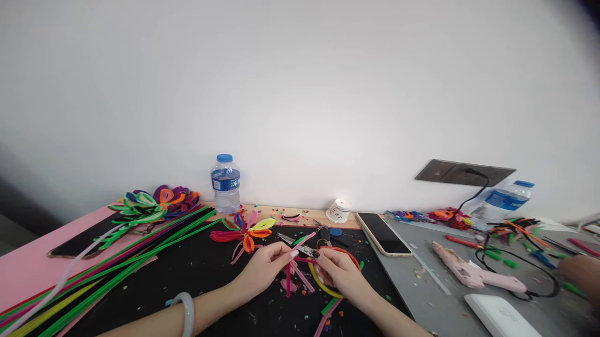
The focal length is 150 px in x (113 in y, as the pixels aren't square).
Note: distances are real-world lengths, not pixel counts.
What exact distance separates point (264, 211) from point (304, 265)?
20.9 cm

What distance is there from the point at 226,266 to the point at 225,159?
0.946 feet

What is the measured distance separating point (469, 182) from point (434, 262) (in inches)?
12.54

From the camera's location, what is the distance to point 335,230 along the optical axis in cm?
40.0

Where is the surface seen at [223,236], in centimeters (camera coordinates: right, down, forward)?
(-17.4, 20.5, 33.6)

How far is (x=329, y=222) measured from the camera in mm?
443

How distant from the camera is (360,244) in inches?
15.20

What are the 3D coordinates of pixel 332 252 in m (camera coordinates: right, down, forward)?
(0.062, 0.211, 0.280)

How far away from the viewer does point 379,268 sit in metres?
0.34

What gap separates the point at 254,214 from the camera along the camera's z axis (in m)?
0.39

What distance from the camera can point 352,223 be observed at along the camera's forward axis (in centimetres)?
45.8

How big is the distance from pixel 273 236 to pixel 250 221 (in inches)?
3.12

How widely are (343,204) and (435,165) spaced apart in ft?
0.93

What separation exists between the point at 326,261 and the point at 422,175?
1.276ft

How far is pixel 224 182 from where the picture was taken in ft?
1.12

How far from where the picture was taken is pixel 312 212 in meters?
0.48

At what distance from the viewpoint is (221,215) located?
1.364 ft

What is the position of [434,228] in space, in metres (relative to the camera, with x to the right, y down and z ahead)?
(0.424, 0.249, 0.466)
